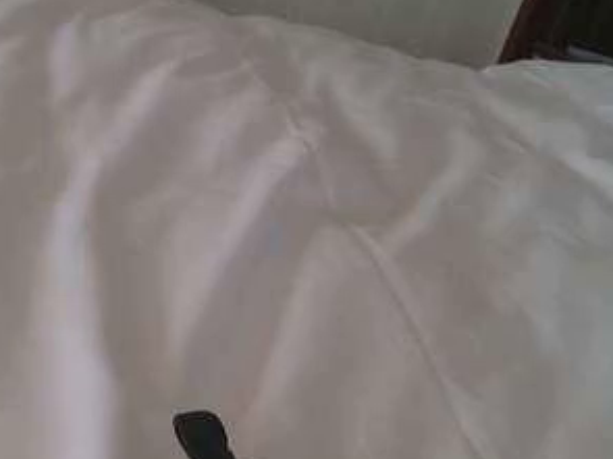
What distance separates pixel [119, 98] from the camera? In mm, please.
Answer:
About 696mm
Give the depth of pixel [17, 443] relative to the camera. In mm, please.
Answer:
About 283mm
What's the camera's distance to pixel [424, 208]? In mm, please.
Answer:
About 659mm
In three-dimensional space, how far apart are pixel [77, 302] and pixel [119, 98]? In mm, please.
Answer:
About 353mm
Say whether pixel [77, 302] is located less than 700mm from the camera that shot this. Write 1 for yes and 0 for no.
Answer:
1
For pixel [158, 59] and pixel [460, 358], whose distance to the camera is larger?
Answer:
Pixel [158, 59]
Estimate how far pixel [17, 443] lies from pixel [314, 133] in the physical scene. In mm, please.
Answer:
About 503mm
